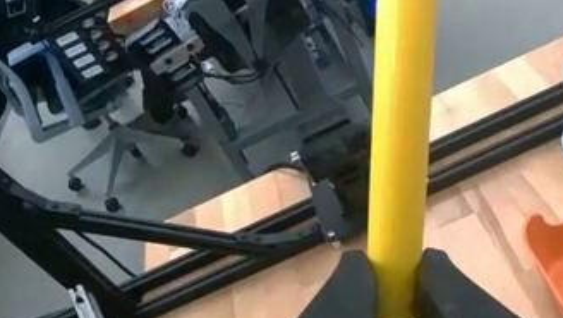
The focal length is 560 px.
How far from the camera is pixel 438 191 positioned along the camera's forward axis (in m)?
0.709

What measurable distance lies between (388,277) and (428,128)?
0.088 feet

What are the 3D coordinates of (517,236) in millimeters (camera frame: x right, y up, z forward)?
(271, -88, 607)

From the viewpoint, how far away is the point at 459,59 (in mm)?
2294

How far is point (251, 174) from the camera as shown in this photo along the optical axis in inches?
85.45

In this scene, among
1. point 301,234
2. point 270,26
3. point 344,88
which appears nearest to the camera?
point 270,26

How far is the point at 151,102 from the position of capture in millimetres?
2534

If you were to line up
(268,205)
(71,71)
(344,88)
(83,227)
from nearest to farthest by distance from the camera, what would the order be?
(83,227) → (268,205) → (71,71) → (344,88)

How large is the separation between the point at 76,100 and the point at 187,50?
67.07 inches

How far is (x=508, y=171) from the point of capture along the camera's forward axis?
684 mm

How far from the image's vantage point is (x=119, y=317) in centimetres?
74.4

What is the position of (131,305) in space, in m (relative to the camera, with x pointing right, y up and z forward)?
(-0.202, -0.198, 0.759)

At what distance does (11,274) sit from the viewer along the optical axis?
7.988ft

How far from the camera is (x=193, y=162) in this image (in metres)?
2.493

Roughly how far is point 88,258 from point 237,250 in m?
0.187

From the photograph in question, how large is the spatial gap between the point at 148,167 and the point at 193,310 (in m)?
1.966

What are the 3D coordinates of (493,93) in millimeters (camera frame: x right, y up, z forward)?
(312, 96, 795)

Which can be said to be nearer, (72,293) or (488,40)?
(72,293)

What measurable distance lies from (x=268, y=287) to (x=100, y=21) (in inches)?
57.30

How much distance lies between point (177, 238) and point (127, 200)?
6.175 ft

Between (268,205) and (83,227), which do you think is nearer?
(83,227)

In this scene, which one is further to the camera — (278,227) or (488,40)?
(488,40)

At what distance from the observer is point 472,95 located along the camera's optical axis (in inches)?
31.98
